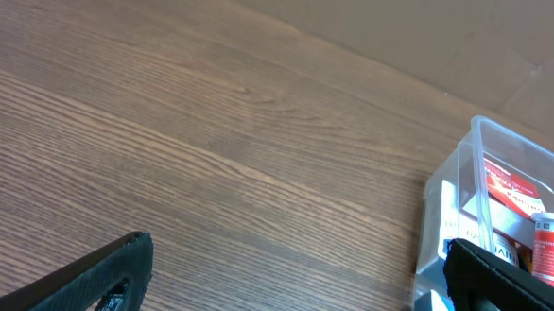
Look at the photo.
What lateral offset separates the container at (541, 175) from the gripper's fingertips (centimetres)? 25.2 cm to the right.
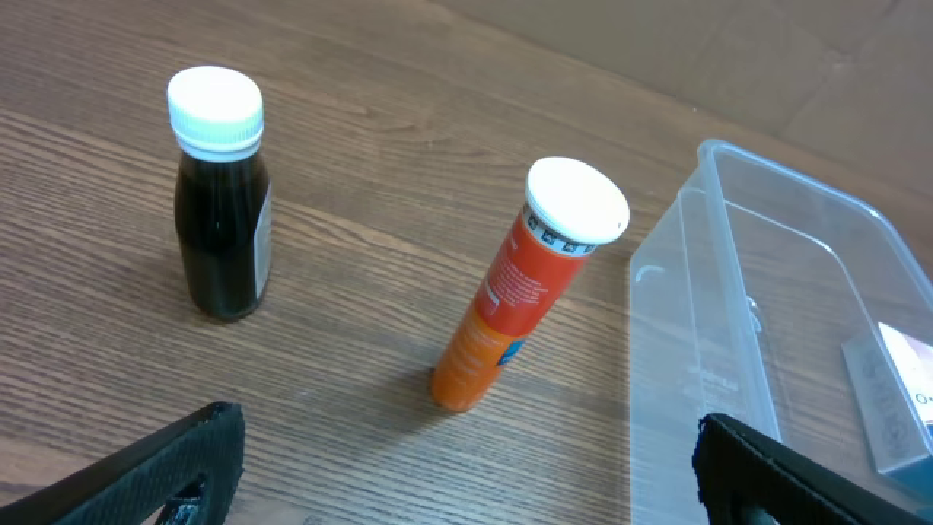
What lateral offset separates the bottle at (215, 96) from the gripper's fingertips (centimetres)? 8.5 cm to the left.
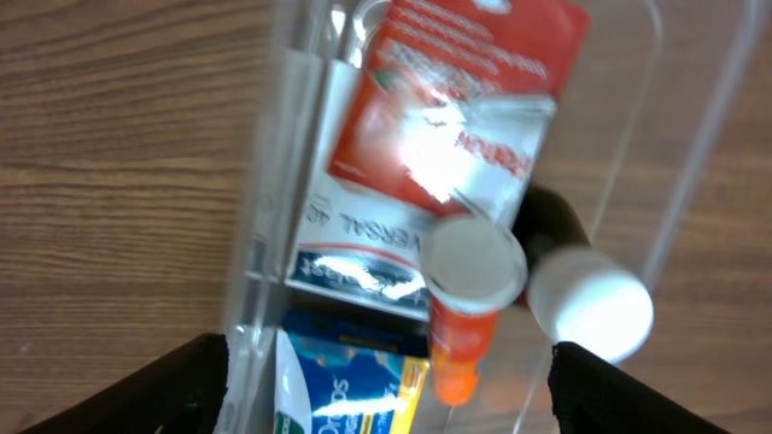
What lateral offset separates the container at (633, 130) from the gripper's fingertips (centimetres)? 13.5 cm to the right.
